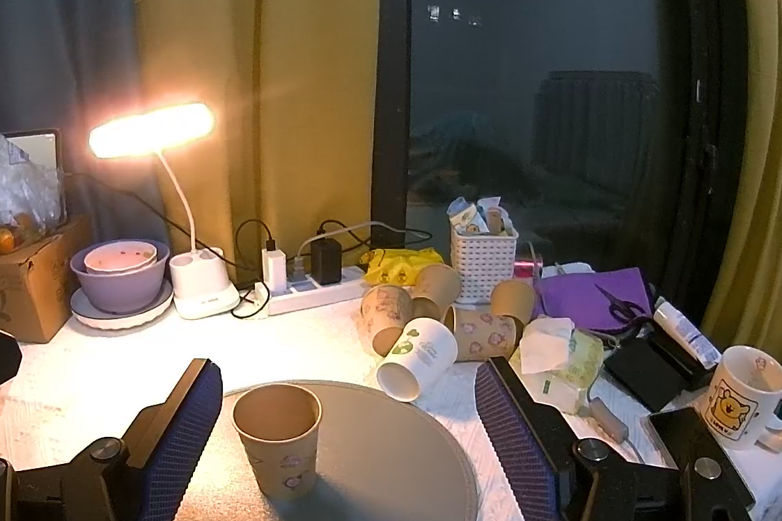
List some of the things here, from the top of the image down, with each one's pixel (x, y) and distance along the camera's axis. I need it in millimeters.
1. white woven basket: [482, 262], 644 mm
2. white desk lamp: [202, 286], 654 mm
3. brown paper cup: [436, 287], 609 mm
4. purple bowl: [129, 292], 567 mm
5. white power strip: [306, 293], 659 mm
6. brown paper cup: [514, 298], 553 mm
7. brown paper cup: [385, 310], 538 mm
8. black scissors: [632, 317], 519 mm
9. brown paper cup: [478, 335], 488 mm
10. white paper cup: [426, 348], 449 mm
11. brown paper cup: [277, 426], 347 mm
12. black smartphone: [686, 437], 312 mm

